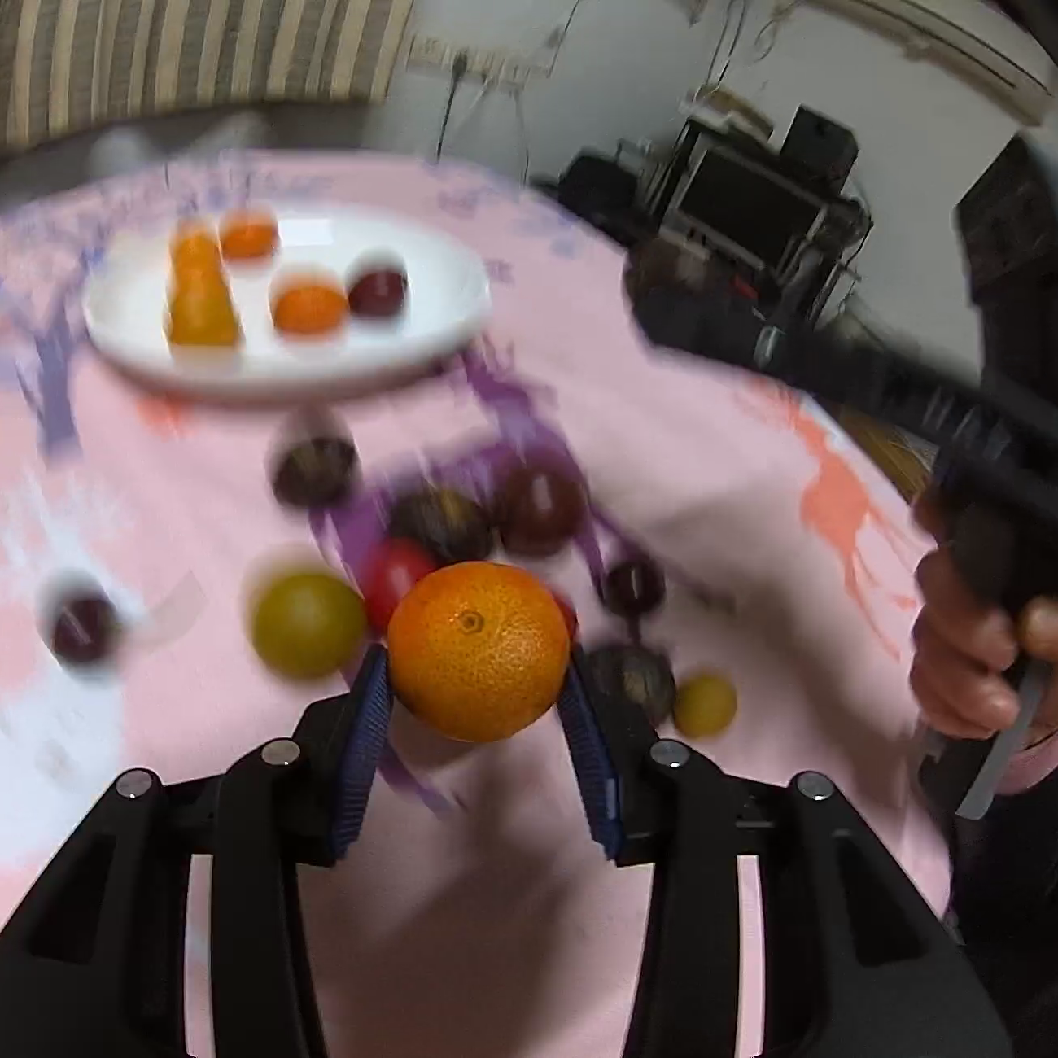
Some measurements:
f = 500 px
### How wide is the smooth orange @ (478, 640) from the gripper's point of view? I need it in cm. Answer in a sentence.
The physical width of the smooth orange @ (478, 640) comes out to 4.2 cm.

### The smooth orange @ (478, 640) from the white plate @ (124, 299), distance? I need it in cm. Answer in a sentence.
The 3D distance between the smooth orange @ (478, 640) and the white plate @ (124, 299) comes to 30.1 cm.

### Please report the distance between the lens and the yellow-green fruit @ (708, 699). I need it in cm. Answer in a sentence.
The z-distance from the camera to the yellow-green fruit @ (708, 699) is 15.9 cm.

### Along the viewing direction, how far away is the white plate @ (124, 299)? I need it in cm. Answer in a sentence.
Relative to the camera, the white plate @ (124, 299) sits at a depth of 22.9 cm.

### Estimate the camera's range to the smooth orange @ (478, 640). I need it in cm. Answer in a sentence.
The camera's distance to the smooth orange @ (478, 640) comes out to 10.7 cm.

